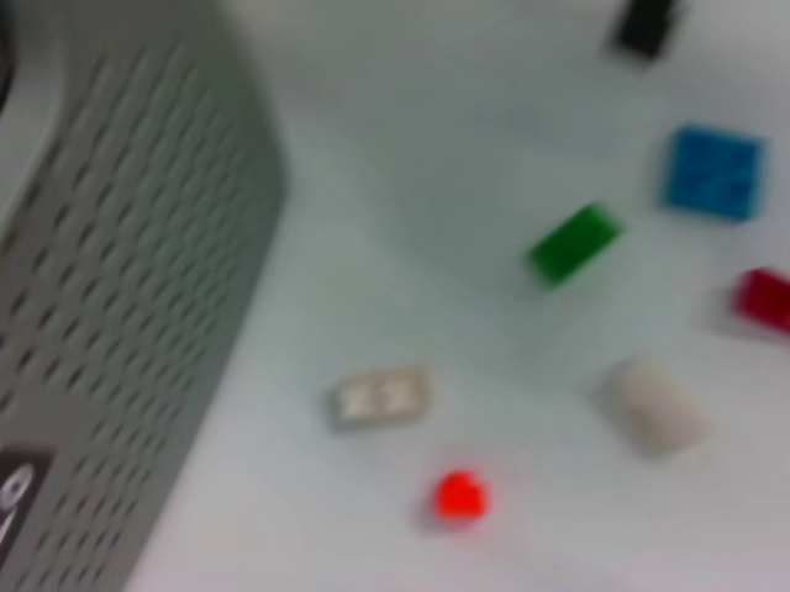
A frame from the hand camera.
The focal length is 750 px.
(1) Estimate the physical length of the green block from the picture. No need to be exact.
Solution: 4 cm
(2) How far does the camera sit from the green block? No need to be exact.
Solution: 29 cm
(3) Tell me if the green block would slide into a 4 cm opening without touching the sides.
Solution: yes
